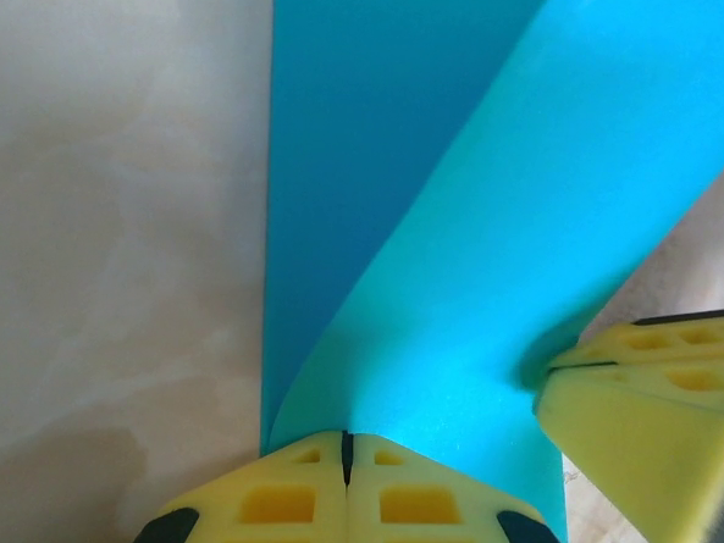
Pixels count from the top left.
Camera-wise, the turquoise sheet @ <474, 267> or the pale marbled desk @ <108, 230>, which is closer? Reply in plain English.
Looking at the turquoise sheet @ <474, 267> and the pale marbled desk @ <108, 230>, the camera sits closer to the pale marbled desk.

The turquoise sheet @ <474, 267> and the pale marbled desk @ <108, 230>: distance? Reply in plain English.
The straight-line distance between the turquoise sheet @ <474, 267> and the pale marbled desk @ <108, 230> is 6.8 cm.

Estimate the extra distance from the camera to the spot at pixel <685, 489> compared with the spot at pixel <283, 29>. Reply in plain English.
The spot at pixel <685, 489> is farther from the camera than the spot at pixel <283, 29> by 2.6 cm.

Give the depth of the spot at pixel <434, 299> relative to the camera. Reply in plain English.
The distance between the lens and the spot at pixel <434, 299> is 9.5 cm.

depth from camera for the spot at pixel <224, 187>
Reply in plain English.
The photo places the spot at pixel <224, 187> at a depth of 6.5 cm.

